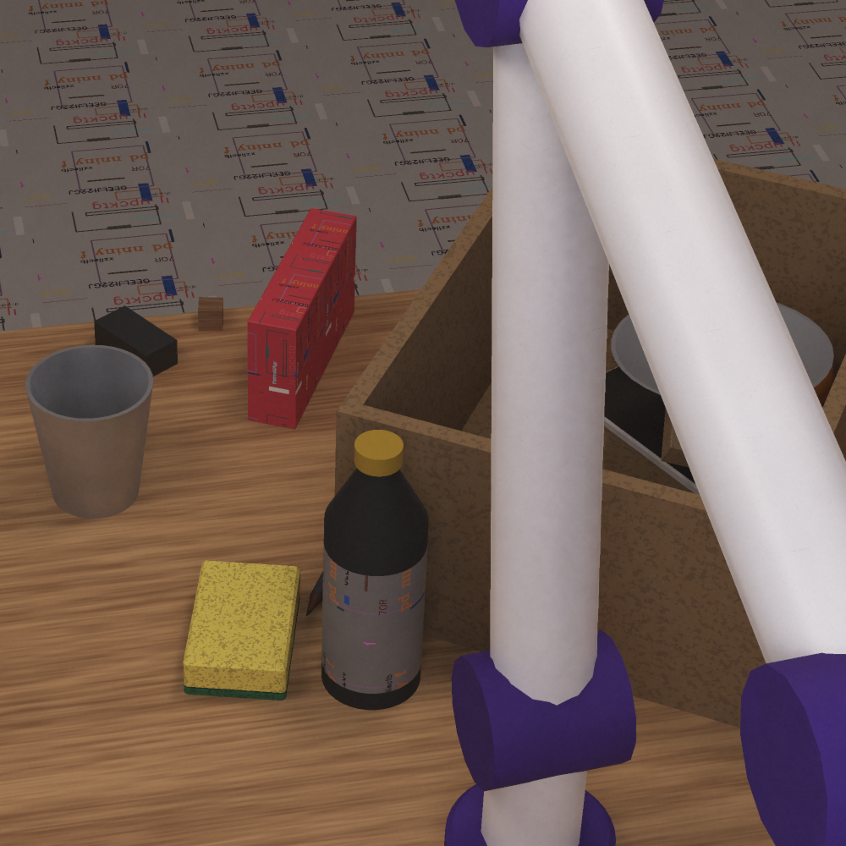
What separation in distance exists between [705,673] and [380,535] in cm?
23.8

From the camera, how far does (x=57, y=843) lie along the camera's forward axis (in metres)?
1.484

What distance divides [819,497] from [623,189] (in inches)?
7.08

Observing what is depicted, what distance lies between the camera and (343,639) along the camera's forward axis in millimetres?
1554

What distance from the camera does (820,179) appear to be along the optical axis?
3420 mm

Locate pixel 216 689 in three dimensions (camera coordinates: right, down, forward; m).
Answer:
(-0.135, 0.174, 1.587)

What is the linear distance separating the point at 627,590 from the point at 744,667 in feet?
0.294

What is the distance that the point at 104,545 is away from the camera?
1.704 m

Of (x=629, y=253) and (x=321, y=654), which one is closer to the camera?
(x=629, y=253)

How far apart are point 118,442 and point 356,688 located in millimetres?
253

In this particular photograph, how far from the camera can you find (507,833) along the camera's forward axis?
1.426 m

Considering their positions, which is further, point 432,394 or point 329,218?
point 329,218

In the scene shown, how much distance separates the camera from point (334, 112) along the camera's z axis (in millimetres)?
3513

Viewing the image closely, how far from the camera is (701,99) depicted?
358.4 centimetres

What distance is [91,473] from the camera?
169.3 centimetres

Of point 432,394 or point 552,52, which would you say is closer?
point 552,52

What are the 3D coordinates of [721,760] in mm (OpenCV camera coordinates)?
(191, 217, 1561)

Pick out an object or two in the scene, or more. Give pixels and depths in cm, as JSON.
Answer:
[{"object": "block", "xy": [137, 338], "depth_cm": 186.0}, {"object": "sponge", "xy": [242, 630], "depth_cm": 159.8}]
